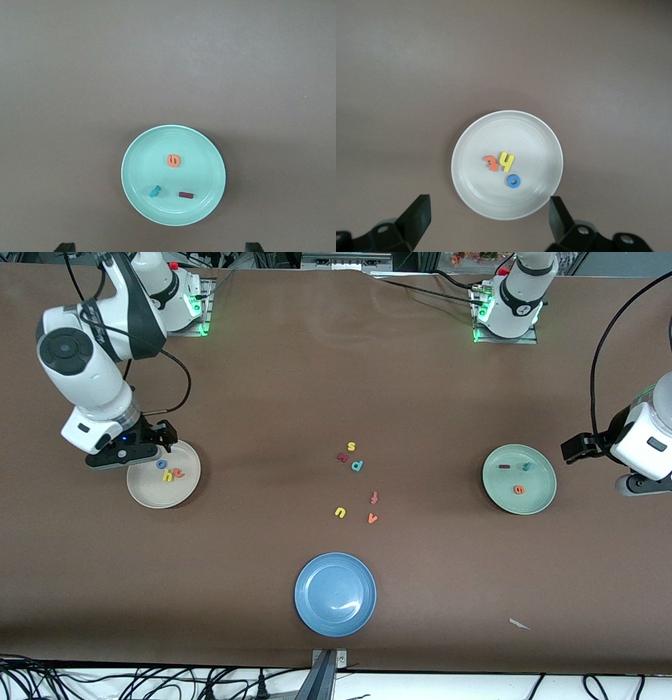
Where's the green plate at pixel <201, 157> relative to the claw, left or right? -> right
How far to go forward till I'm level with the green plate at pixel <201, 157>? -> 37.7 cm
